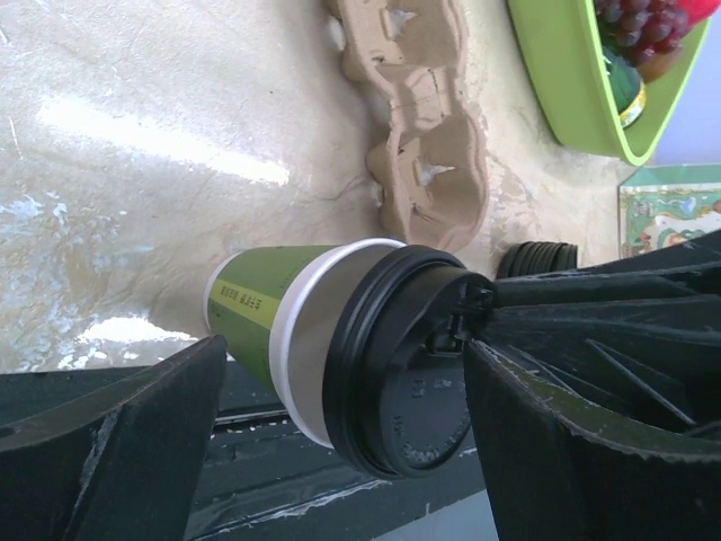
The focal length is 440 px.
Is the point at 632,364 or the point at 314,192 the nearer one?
the point at 632,364

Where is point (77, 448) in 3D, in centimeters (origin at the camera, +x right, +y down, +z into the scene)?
(-4.7, 2.8, 7.0)

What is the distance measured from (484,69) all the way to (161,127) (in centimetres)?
28.7

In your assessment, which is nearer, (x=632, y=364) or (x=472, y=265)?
(x=632, y=364)

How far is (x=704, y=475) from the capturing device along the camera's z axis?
0.148 ft

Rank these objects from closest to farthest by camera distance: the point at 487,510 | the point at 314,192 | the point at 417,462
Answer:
1. the point at 417,462
2. the point at 314,192
3. the point at 487,510

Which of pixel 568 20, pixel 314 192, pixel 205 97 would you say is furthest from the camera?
pixel 568 20

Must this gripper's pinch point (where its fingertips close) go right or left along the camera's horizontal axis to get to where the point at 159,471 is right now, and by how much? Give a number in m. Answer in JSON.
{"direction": "left", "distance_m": 0.039}

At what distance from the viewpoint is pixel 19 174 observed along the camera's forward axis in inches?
7.23

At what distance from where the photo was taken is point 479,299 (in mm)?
161

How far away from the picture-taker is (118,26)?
0.201 meters

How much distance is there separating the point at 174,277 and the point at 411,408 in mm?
150

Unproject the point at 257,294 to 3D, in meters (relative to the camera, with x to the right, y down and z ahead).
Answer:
(-0.046, 0.009, 0.184)

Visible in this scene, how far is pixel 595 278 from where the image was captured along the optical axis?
0.159m

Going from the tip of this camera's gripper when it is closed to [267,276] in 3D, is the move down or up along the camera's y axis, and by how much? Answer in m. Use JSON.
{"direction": "up", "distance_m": 0.023}

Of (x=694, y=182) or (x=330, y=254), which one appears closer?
(x=330, y=254)

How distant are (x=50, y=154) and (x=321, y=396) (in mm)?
161

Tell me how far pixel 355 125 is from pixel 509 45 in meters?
0.210

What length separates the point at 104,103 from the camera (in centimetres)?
20.1

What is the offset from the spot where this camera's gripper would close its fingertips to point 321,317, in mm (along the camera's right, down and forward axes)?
(-8, -9, 5)

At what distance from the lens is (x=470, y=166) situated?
323 mm

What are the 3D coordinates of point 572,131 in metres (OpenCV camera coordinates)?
(0.210, -0.146, 0.445)

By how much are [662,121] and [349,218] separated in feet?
1.325

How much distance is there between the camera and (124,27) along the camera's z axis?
202 mm

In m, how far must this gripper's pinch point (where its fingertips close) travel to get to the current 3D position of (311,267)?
0.034

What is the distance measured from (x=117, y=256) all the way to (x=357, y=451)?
0.153 meters

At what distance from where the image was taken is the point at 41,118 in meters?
0.186
